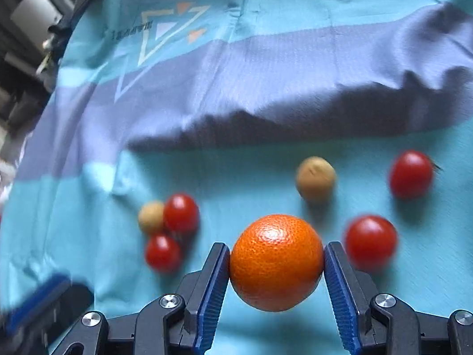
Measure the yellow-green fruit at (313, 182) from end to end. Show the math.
Real span ≈ 2.8 cm
Endpoints: (307, 201), (322, 158)
Span in the image = √((322 - 307)² + (201 - 158)²) = 46 px
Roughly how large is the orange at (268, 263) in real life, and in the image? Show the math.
Real span ≈ 3.9 cm
Endpoints: (229, 263), (323, 263)
Span in the image = 323 - 229 = 94 px
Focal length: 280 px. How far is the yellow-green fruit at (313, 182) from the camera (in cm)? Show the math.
Distance = focal length × real span / span in the image = 280 × 2.8 / 46 = 17.0 cm
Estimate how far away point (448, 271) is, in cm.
13.2
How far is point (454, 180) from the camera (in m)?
0.148
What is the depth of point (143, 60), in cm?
32.9
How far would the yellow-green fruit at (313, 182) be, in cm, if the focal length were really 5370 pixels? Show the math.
Distance = focal length × real span / span in the image = 5370 × 2.8 / 46 = 326.9 cm
